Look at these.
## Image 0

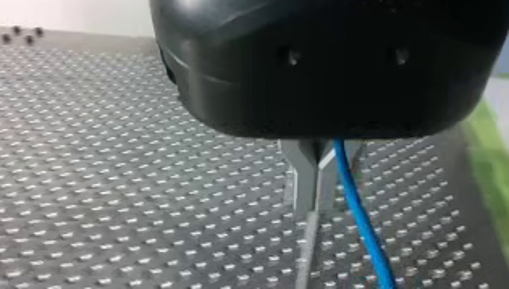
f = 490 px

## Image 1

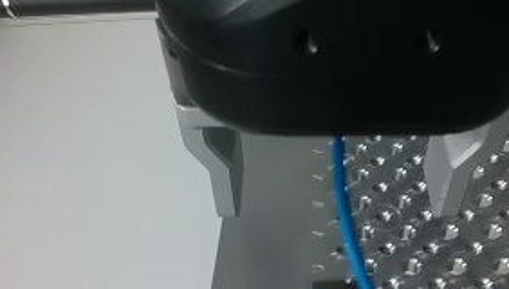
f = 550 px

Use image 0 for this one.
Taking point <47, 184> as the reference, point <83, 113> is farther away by 10 centimeters.
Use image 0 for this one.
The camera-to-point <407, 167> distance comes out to 46 centimeters.
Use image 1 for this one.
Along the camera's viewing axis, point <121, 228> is 103 centimeters out.
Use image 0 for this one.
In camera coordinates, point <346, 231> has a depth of 38 centimeters.
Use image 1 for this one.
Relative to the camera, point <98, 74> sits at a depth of 144 centimeters.
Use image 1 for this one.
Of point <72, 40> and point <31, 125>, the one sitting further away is point <72, 40>.
